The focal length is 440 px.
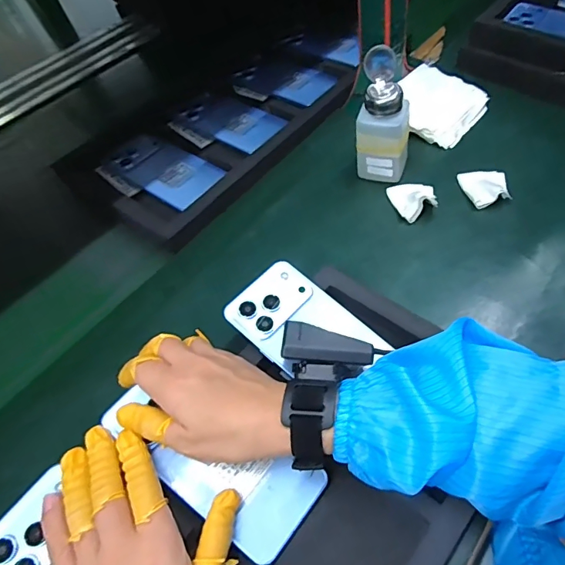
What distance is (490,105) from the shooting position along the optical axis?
55.0 cm

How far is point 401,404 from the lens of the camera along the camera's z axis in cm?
27.6

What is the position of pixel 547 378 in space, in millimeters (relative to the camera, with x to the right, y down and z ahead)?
(177, 64, 266)

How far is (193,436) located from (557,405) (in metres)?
0.235

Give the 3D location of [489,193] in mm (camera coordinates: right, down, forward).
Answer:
(231, -98, 460)

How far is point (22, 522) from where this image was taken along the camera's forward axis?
1.053 feet

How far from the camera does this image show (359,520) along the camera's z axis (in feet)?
1.023

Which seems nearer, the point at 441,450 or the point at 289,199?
the point at 441,450

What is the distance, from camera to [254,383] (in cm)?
31.5

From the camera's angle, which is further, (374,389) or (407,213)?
(407,213)

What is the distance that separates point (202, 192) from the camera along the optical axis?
53.8 cm

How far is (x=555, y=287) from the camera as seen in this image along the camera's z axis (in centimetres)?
39.9

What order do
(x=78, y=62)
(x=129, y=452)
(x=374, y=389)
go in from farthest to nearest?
1. (x=78, y=62)
2. (x=129, y=452)
3. (x=374, y=389)

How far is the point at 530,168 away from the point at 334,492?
16.28 inches

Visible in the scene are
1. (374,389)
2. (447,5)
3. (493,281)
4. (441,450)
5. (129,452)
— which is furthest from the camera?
(447,5)

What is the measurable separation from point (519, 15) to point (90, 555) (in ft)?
2.486

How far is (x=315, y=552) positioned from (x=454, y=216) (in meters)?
0.354

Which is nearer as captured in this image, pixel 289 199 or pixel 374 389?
pixel 374 389

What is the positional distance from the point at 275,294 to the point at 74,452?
0.188m

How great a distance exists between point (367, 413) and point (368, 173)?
0.316 m

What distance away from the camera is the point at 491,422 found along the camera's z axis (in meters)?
0.256

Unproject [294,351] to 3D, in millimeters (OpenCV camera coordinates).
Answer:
(12, 51, 327)

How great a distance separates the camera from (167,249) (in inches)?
20.57
